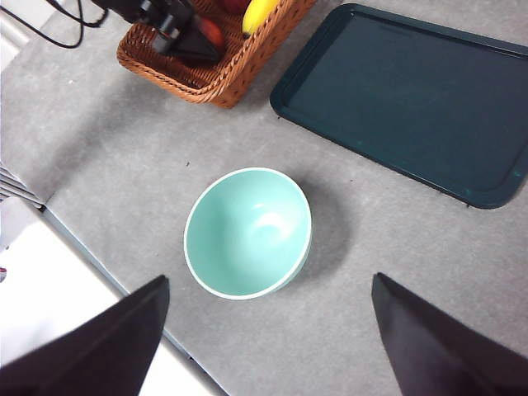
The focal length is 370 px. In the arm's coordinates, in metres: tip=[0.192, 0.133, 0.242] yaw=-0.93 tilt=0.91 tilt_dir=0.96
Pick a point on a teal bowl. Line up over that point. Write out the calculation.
Teal bowl: at (248, 233)
Where the gripper would land: (369, 349)
Gap right in the image: about -0.106 m
Gap up in the image: about 0.110 m
Image right, in the arm's axes = (cos(yaw), sin(yaw)) = (cos(-0.93), sin(-0.93)) = (0.598, -0.802)
Image up, in the arm's axes = (-sin(yaw), cos(yaw)) = (0.802, 0.598)
Move = gap right * image right + gap up * image up = -0.106 * (0.598, -0.802) + 0.110 * (0.802, 0.598) = (0.025, 0.151) m
Goal = tip + move = (0.192, 0.133) + (0.025, 0.151) = (0.217, 0.284) m
Length of the move = sqrt(0.025^2 + 0.151^2) = 0.153 m
Lined up before the move (within 0.02 m)? 0.153 >= 0.02, so no
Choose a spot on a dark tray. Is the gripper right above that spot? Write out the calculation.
Dark tray: at (412, 99)
Where the gripper would land: (369, 349)
Gap right in the image: about 0.071 m
Gap up in the image: about 0.229 m
Image right, in the arm's axes = (cos(yaw), sin(yaw)) = (cos(-0.93), sin(-0.93)) = (0.598, -0.802)
Image up, in the arm's axes = (-sin(yaw), cos(yaw)) = (0.802, 0.598)
Move = gap right * image right + gap up * image up = 0.071 * (0.598, -0.802) + 0.229 * (0.802, 0.598) = (0.226, 0.080) m
Goal = tip + move = (0.192, 0.133) + (0.226, 0.080) = (0.418, 0.213) m
Length of the move = sqrt(0.226^2 + 0.080^2) = 0.240 m
Lined up (within 0.02 m)? 0.240 >= 0.02, so no
